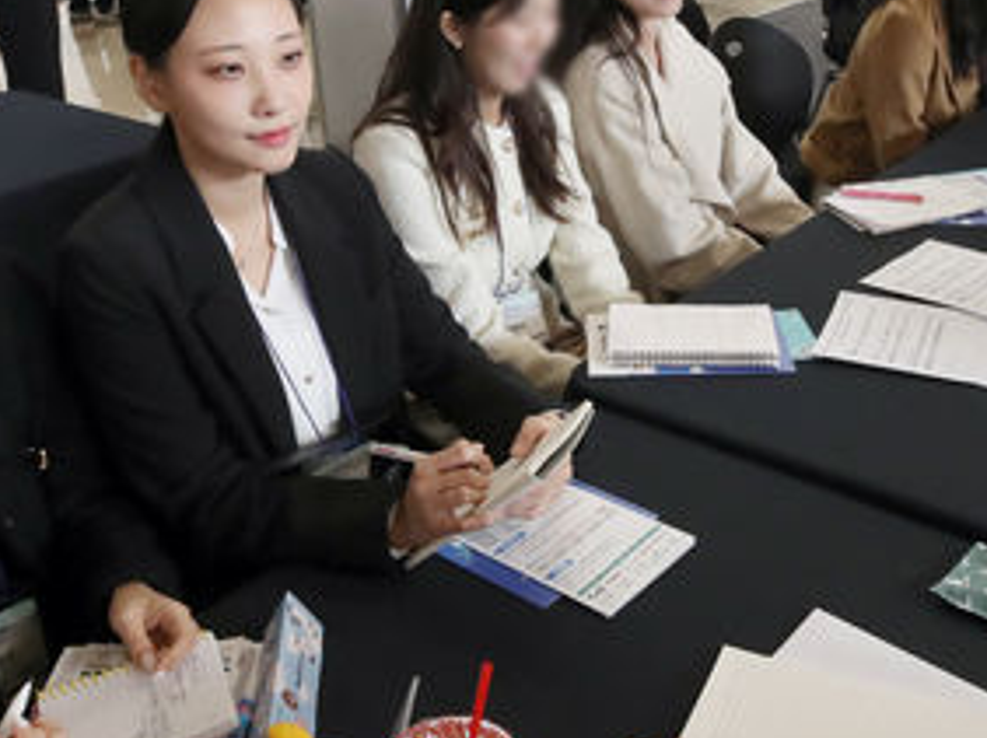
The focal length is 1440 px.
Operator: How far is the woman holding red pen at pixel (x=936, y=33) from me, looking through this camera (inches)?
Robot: approximately 92.0 inches
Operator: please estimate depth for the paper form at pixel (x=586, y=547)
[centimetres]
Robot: approximately 115.4 centimetres
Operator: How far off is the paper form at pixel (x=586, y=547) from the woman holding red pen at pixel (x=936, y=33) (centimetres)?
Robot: approximately 148.3 centimetres
